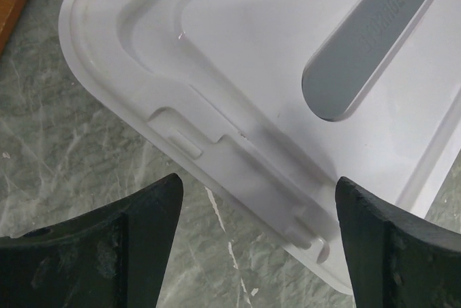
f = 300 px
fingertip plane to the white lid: 3.6 centimeters
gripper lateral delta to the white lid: 3.0 centimeters left
